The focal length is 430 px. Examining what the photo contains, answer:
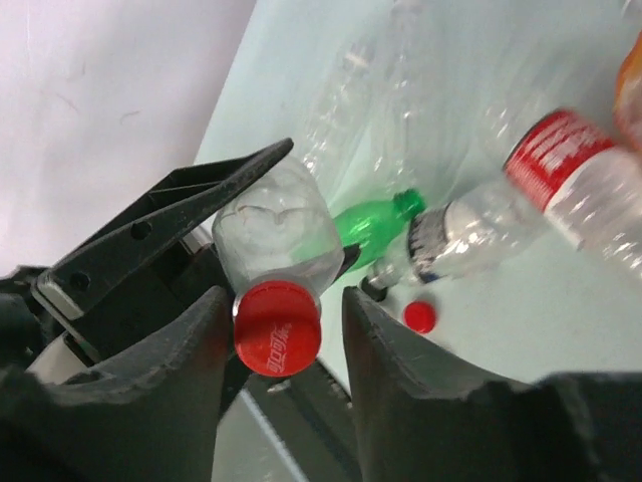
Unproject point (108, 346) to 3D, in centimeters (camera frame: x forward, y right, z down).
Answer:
(18.1, -9.2, 4.6)

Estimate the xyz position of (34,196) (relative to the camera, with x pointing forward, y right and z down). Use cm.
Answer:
(66.5, -46.7, -7.3)

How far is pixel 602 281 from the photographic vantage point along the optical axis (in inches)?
13.44

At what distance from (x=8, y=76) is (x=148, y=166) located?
25.2 cm

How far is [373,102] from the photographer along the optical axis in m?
0.50

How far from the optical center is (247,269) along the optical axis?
0.562 ft

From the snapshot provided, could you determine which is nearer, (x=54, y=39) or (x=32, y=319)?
(x=32, y=319)

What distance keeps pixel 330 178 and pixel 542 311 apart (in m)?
0.27

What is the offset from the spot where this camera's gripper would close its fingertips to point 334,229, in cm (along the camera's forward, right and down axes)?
(5.1, 1.9, -2.3)

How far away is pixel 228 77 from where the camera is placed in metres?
0.71

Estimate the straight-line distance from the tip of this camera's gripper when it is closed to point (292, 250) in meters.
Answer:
0.03

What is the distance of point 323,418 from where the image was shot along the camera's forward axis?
0.50m

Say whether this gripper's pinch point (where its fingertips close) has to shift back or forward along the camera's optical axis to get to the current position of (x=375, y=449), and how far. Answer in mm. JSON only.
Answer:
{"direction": "back", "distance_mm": 56}

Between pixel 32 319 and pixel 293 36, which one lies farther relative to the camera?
pixel 293 36

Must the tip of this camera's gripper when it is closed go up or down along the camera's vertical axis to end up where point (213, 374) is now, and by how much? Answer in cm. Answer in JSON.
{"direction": "down", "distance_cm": 1.8}

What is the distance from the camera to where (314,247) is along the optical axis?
0.603ft

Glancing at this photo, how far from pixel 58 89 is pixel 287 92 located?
344 millimetres

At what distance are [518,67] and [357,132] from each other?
6.98 inches

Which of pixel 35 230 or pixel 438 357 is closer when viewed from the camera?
pixel 438 357

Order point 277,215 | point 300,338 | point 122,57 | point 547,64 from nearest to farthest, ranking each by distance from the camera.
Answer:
1. point 300,338
2. point 277,215
3. point 547,64
4. point 122,57

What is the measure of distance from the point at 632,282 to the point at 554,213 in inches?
2.58

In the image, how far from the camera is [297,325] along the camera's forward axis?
14.0 cm

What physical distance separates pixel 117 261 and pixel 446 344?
0.33 meters

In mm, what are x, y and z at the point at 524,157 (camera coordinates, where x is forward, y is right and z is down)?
(333, 150, -62)

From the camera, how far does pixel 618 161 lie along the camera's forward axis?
30.4 cm

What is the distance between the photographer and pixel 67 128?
2.118 ft

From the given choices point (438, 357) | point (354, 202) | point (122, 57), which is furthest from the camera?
point (122, 57)
